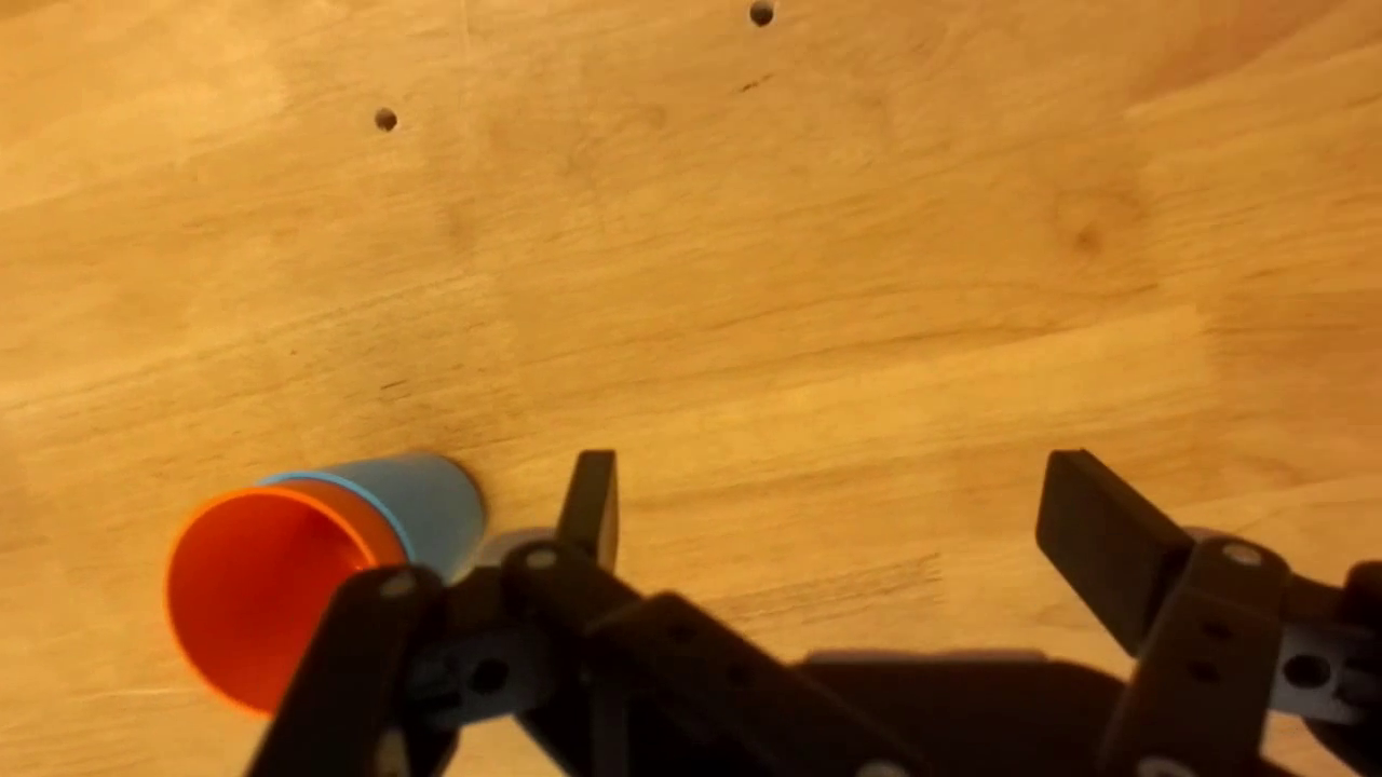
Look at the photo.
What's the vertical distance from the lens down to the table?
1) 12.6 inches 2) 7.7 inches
1
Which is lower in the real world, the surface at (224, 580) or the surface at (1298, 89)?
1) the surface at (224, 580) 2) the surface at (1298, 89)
2
